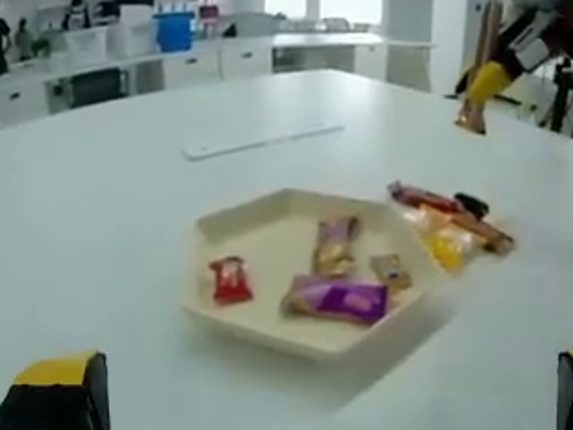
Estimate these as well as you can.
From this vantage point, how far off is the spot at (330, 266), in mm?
317 mm
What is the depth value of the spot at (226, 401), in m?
0.22 m
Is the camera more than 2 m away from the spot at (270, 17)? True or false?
true
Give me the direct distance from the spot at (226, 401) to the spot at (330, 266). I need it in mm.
143 mm
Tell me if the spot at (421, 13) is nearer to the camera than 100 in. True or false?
false
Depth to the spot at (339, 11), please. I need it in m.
5.34 m
